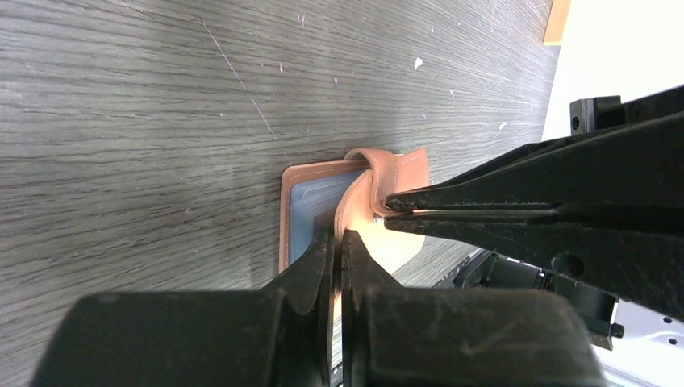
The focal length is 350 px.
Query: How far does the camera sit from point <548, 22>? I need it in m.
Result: 0.477 metres
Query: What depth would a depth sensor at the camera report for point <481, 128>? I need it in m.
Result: 0.350 metres
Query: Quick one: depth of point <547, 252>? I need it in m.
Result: 0.113 metres
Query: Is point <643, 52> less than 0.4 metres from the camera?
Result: No
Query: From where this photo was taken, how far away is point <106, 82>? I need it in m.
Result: 0.094 metres
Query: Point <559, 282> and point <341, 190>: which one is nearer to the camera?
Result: Point <341, 190>
